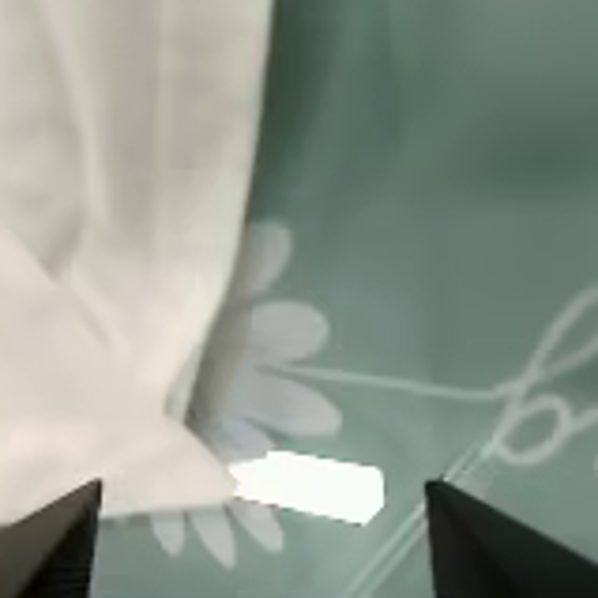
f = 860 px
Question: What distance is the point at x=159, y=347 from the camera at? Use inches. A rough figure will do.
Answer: 10 inches.

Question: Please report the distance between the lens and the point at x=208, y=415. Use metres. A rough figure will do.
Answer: 0.25 metres.

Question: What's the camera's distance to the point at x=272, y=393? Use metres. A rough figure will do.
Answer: 0.23 metres.

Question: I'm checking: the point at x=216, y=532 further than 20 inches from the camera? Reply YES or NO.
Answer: NO.

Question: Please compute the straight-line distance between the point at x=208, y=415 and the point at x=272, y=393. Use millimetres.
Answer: 26 millimetres.

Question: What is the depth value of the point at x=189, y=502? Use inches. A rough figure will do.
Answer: 10 inches.

